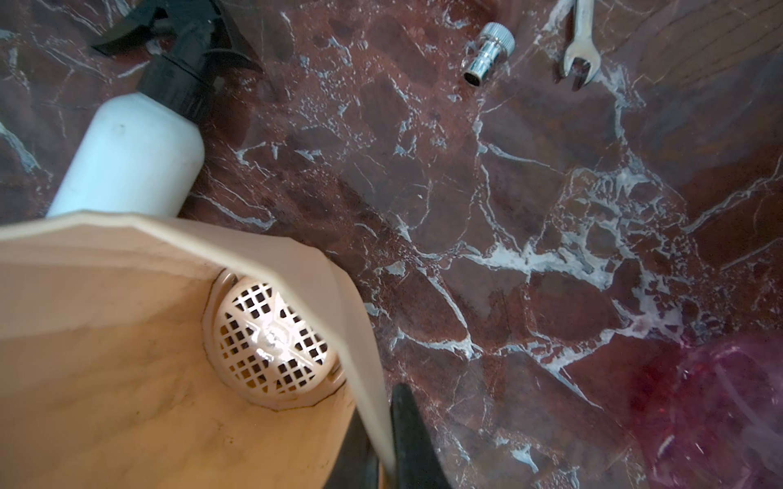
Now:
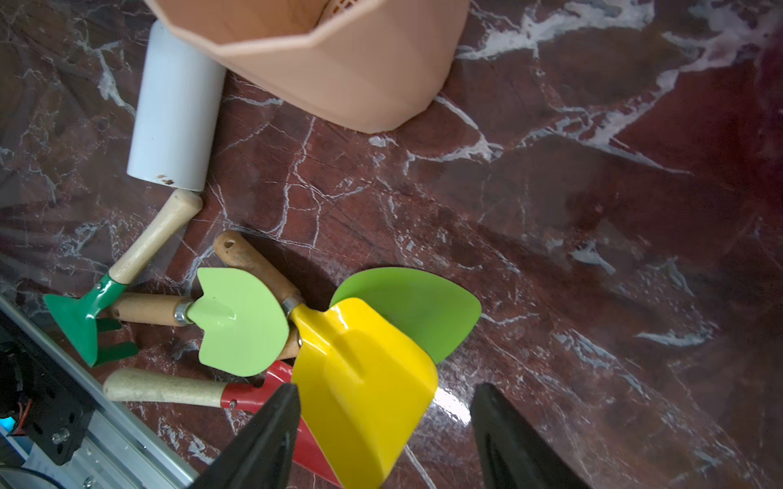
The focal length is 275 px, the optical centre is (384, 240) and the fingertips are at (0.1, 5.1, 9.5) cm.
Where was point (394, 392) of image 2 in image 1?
out of view
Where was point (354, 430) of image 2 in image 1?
out of view
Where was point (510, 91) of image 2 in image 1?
[501, 303]
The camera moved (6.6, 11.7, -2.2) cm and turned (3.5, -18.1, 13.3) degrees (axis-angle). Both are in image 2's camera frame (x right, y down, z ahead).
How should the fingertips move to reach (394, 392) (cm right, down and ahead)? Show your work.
Match in image 1: out of view, so can't triangulate
Estimated depth ≈ 14.4 cm
Right of the camera ≈ 0.5 cm
Down from the camera ≈ 7.4 cm
From the fingertips = (right, down, depth) - fingertips = (0.5, 7.4, 14.4) - (0.1, 5.1, 9.5) = (0.4, 2.3, 4.9) cm
Between the fingers? no
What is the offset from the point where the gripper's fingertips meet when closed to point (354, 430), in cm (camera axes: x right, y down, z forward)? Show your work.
Match in image 1: out of view, so can't triangulate
Estimated depth ≈ 14.2 cm
Right of the camera ≈ -1.6 cm
Down from the camera ≈ 9.2 cm
From the fingertips = (right, down, depth) - fingertips = (-1.6, 9.2, 14.2) - (0.1, 5.1, 9.5) = (-1.7, 4.1, 4.7) cm
Between the fingers? no
